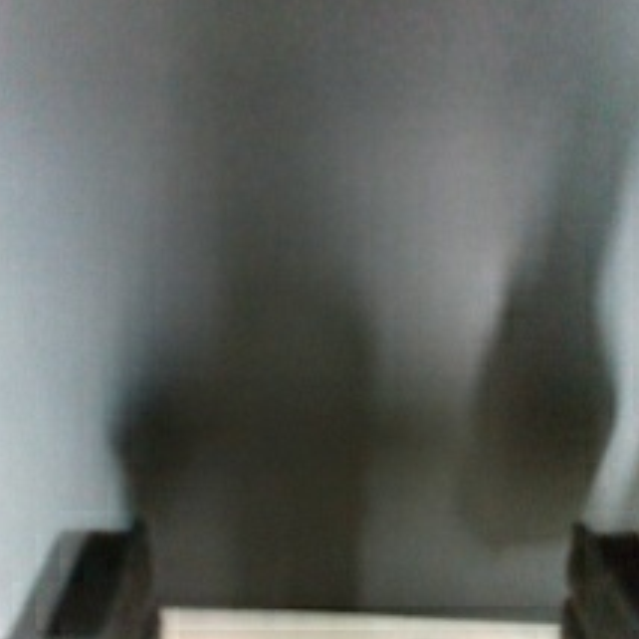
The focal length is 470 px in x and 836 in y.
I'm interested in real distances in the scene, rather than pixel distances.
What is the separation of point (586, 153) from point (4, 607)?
0.118 metres

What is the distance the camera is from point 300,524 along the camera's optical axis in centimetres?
9.2

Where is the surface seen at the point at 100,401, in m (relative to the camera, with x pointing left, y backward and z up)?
(0.037, -0.080, -0.008)

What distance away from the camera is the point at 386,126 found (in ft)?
0.209

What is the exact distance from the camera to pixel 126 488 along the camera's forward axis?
87 mm

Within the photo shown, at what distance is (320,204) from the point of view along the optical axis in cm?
6.8

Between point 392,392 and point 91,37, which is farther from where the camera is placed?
point 392,392

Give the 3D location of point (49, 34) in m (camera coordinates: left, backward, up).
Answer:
(0.034, -0.059, 0.020)

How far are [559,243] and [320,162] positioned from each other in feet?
0.121

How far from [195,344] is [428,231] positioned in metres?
0.038

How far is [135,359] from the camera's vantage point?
0.078 metres

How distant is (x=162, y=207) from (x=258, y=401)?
0.96 inches

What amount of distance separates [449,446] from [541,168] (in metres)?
0.032

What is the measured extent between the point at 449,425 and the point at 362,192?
0.031m

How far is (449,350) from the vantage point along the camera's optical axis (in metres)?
0.077

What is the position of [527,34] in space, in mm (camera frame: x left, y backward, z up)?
(-27, -60, 21)

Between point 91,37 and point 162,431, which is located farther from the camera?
point 162,431

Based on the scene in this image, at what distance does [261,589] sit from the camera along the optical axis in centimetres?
9.8

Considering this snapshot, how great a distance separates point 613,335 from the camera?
78 millimetres

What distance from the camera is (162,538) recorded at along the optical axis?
0.093 m
